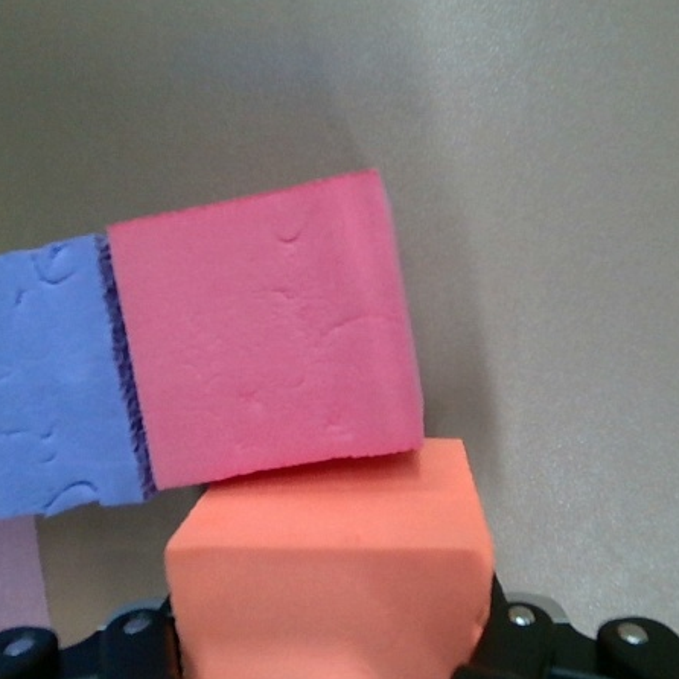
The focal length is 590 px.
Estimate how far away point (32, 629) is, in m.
0.108
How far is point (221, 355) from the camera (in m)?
0.127
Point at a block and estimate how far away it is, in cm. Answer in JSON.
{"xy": [331, 583], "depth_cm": 10.9}
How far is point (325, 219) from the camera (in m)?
0.123
